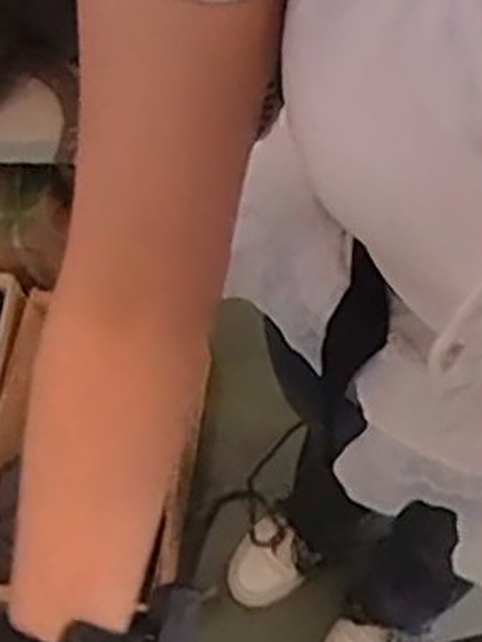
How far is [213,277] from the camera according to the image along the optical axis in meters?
0.373

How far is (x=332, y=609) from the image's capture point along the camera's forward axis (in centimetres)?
128.5

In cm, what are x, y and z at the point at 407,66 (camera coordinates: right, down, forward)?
(4.1, -6.2, 22.9)

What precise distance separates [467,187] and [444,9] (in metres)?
0.050

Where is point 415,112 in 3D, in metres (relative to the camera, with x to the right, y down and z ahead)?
(0.044, -0.053, 0.239)

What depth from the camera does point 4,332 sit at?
4.078 ft

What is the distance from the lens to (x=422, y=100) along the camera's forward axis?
234 mm

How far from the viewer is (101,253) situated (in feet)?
1.137

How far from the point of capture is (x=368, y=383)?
0.456 m

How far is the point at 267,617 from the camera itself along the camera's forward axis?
50.21 inches

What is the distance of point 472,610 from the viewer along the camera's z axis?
122.3 cm

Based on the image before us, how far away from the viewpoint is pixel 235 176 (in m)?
0.346

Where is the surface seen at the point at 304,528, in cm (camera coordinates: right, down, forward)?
(8.6, 27.8, 129.2)
